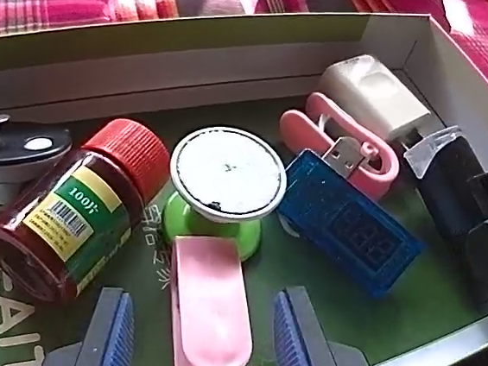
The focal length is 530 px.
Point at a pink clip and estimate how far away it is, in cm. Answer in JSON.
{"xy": [209, 320], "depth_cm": 13.0}
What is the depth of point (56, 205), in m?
0.14
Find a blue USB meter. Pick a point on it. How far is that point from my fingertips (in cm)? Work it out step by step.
Where the fingertips would meet: at (197, 304), depth ≈ 13.1 cm
Blue USB meter: at (351, 227), depth ≈ 16.7 cm
Forward = object depth - fingertip depth = 16.7 - 13.1 = 3.6 cm
Right of the fingertips ≈ 5.0 cm
Down from the fingertips ≈ -1.5 cm
Straight-line distance = sqrt(forward^2 + right^2 + down^2) = sqrt(3.6^2 + 5.0^2 + (-1.5)^2) = 6.3 cm
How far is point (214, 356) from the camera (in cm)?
12.3
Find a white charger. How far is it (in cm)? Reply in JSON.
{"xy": [373, 91], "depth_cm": 20.8}
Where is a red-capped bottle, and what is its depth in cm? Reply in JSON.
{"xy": [72, 223], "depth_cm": 13.6}
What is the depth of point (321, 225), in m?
0.17
